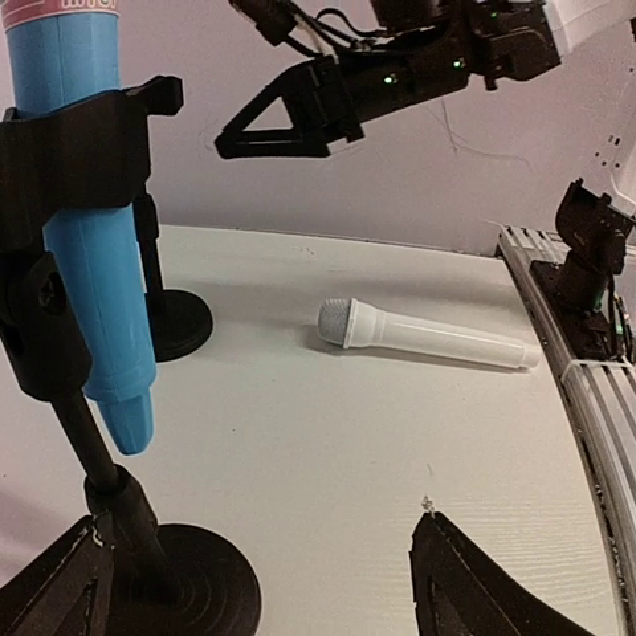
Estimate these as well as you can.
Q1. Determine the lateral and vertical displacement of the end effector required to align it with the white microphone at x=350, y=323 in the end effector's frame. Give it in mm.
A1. right: 82, down: 103

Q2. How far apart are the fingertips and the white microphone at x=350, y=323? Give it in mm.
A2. 340

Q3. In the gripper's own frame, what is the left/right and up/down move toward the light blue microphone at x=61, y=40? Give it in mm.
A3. left: 56, up: 112

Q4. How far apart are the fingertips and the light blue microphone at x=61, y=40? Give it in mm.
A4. 140

